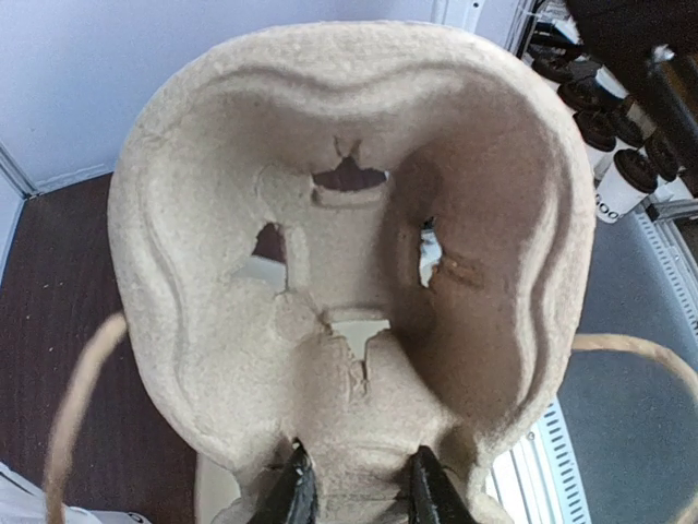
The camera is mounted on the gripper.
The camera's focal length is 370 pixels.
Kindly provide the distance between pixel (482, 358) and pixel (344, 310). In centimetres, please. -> 4.3 cm
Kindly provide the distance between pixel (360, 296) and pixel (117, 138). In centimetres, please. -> 67.9 cm
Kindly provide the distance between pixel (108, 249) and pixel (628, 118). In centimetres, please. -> 90.7 cm
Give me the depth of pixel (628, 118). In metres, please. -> 0.501 m
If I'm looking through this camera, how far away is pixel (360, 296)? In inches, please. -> 4.2 in
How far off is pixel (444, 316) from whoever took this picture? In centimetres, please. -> 9.7 cm
